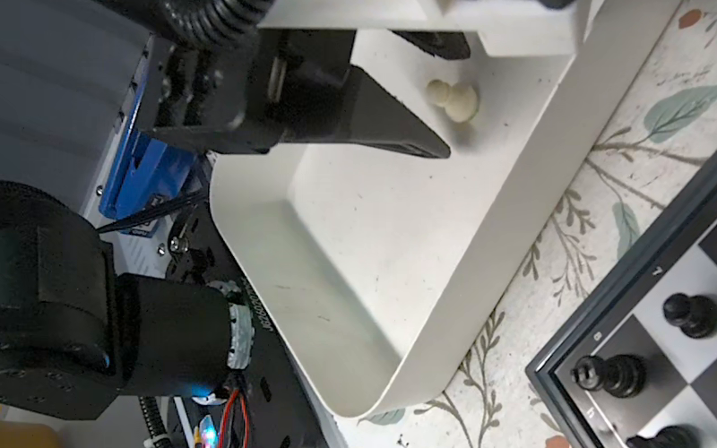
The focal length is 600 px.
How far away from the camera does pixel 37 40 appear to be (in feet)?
1.909

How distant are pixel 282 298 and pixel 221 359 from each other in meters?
0.075

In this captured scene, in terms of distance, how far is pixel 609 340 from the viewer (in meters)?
0.177

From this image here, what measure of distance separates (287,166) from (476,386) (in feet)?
0.592

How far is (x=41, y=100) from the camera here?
0.610 metres

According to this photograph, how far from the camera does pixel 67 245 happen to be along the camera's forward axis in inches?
12.08

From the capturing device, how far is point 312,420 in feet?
1.047

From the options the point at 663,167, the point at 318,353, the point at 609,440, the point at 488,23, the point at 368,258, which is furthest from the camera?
the point at 368,258

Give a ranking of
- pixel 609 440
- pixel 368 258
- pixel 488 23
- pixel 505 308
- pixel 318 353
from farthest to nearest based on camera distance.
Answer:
pixel 368 258 > pixel 318 353 > pixel 505 308 > pixel 609 440 > pixel 488 23

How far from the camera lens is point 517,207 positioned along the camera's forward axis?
0.690ft

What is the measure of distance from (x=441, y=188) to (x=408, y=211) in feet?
0.074

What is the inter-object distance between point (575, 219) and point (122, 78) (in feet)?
1.633

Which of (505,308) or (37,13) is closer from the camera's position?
(505,308)

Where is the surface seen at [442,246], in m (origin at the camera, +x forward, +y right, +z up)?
(0.270, 0.038, -0.010)

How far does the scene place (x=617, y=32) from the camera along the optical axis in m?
0.191

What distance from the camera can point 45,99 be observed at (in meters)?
0.609

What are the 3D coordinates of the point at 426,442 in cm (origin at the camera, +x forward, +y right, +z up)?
(25.7, 2.9, -9.0)

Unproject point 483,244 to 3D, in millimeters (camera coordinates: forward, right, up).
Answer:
(208, 44, -7)

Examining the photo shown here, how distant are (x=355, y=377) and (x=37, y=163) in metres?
0.476

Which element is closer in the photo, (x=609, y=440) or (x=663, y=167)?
(x=609, y=440)

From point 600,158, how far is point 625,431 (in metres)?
0.097

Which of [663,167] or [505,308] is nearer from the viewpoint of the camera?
[663,167]

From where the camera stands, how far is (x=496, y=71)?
264 millimetres
